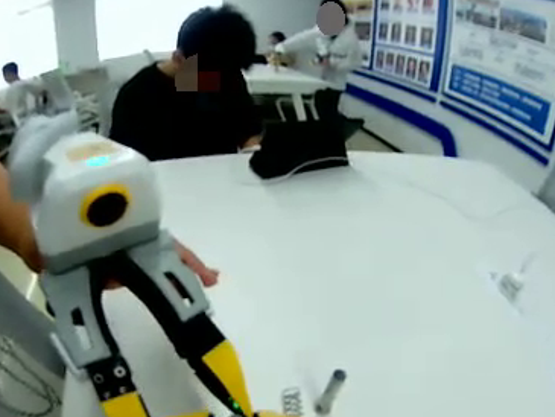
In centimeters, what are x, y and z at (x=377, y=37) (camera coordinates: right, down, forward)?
(120.8, -202.2, 322.4)

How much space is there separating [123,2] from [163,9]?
0.554 metres

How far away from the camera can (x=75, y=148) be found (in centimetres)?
14.2

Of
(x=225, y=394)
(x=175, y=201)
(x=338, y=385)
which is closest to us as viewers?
(x=225, y=394)

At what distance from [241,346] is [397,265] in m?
0.254

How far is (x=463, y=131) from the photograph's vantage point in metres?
2.340

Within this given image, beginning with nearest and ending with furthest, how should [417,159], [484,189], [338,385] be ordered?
[338,385] → [484,189] → [417,159]

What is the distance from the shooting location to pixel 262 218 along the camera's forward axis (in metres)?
0.500

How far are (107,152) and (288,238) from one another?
33.7 cm

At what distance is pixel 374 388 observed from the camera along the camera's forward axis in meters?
0.258

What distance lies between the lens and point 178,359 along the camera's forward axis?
267 mm

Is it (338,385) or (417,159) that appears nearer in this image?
(338,385)

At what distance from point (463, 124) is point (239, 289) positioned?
2.683 meters

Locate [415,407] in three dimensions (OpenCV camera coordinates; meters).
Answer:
(0.140, 0.179, 0.240)

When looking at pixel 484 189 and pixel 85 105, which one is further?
pixel 85 105

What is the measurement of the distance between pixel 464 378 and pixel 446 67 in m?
2.865

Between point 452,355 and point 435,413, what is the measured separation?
0.081 metres

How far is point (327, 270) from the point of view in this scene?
0.404 metres

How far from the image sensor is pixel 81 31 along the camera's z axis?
320.2 cm

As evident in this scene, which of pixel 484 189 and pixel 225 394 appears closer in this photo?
pixel 225 394

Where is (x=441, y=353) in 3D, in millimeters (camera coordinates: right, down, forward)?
(190, 151, 297)

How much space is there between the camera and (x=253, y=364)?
0.274 m

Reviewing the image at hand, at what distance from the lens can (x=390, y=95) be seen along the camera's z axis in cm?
325.8
